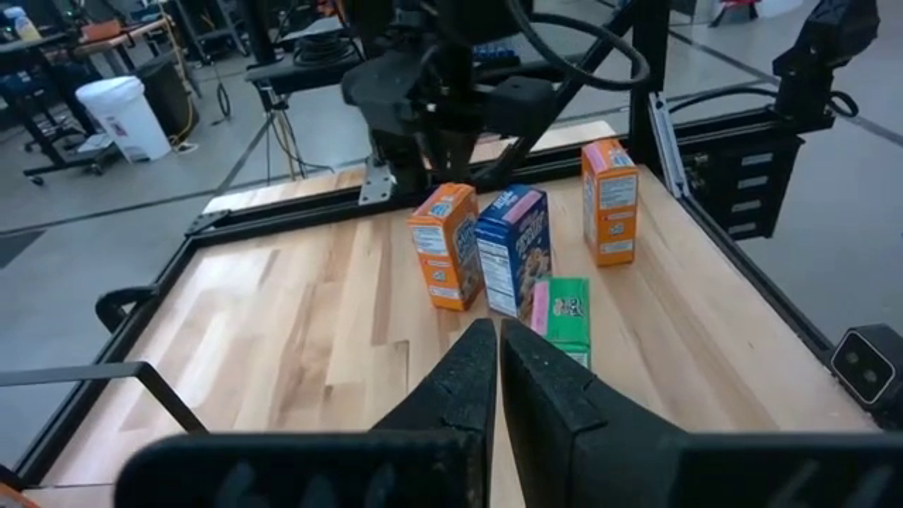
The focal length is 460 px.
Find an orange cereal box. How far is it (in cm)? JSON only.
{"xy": [443, 219], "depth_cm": 44.7}
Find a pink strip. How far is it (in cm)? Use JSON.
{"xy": [541, 288], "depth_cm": 34.3}
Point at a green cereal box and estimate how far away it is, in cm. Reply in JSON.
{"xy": [559, 322], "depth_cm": 31.2}
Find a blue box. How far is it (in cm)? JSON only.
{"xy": [512, 225], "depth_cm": 42.2}
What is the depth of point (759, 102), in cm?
84.5
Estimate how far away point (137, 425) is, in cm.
46.7
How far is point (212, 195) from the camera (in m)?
2.990
